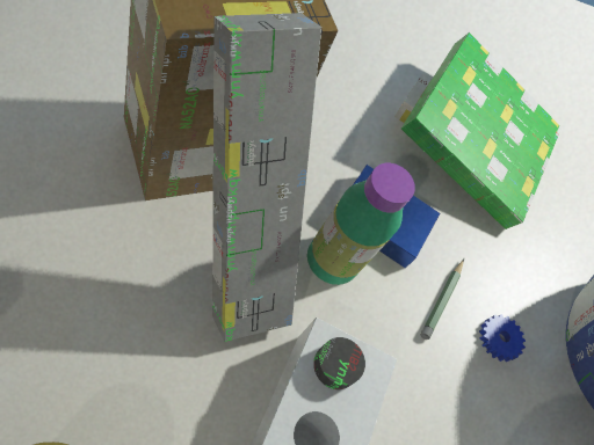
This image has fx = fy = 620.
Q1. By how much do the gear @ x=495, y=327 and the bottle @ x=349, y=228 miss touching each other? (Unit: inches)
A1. 4.3 in

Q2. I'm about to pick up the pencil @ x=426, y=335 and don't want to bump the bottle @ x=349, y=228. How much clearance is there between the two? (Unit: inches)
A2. 2.6 in

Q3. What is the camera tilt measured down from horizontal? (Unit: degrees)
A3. 58°

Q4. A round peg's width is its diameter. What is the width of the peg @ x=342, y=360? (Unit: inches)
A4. 1.2 in

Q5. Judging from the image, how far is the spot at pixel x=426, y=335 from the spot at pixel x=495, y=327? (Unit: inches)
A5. 2.5 in

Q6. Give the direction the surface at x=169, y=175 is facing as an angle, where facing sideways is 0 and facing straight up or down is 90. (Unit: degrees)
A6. 0°

